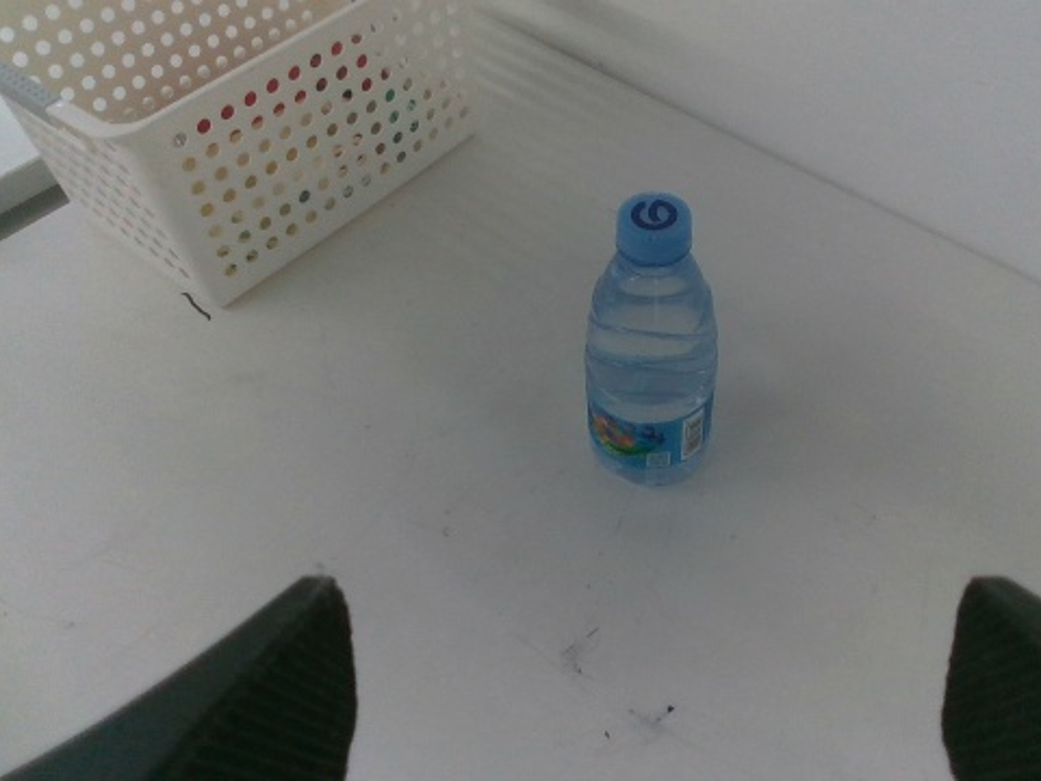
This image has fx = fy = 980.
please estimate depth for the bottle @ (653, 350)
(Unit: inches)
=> 17.3 inches
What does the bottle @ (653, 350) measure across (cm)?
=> 6.0 centimetres
